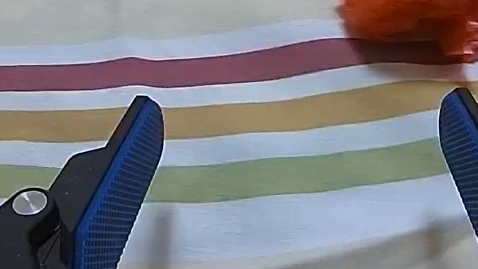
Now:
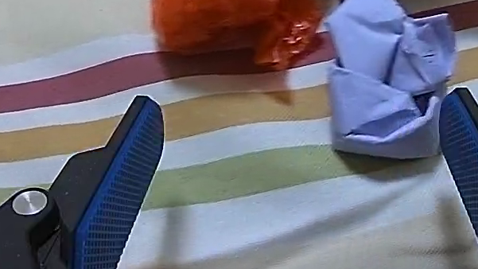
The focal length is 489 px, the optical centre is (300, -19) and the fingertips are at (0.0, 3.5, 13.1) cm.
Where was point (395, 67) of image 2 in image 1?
out of view
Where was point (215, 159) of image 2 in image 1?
[409, 141]
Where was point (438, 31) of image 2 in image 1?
out of view
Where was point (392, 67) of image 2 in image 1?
out of view
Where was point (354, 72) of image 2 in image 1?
out of view
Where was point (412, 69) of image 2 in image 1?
out of view
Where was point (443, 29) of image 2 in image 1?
out of view
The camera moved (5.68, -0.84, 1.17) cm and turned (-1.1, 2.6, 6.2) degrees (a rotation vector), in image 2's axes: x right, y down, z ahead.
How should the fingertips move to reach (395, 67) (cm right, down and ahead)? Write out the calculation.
In image 1: out of view, so can't triangulate
Depth by eye ≈ 13.5 cm
Right of the camera = (x - centre x) * depth / focal length = (395 - 300) * 13.5 / 489 = 2.6 cm
Down from the camera = (y - centre y) * depth / focal length = (67 - (-19)) * 13.5 / 489 = 2.4 cm
From the fingertips = (right, down, depth) - fingertips = (2.6, 2.4, 13.5) - (0.0, 3.5, 13.1) = (2.6, -1.1, 0.4) cm
If I closed now, would that point be between the fingertips? maybe
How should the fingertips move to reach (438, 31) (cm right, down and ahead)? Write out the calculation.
In image 1: out of view, so can't triangulate
Depth by eye ≈ 13.6 cm
Right of the camera ≈ 4.0 cm
Down from the camera ≈ 1.4 cm
From the fingertips = (right, down, depth) - fingertips = (4.0, 1.4, 13.6) - (0.0, 3.5, 13.1) = (4.0, -2.1, 0.5) cm
If I closed now, would that point be between the fingertips? no
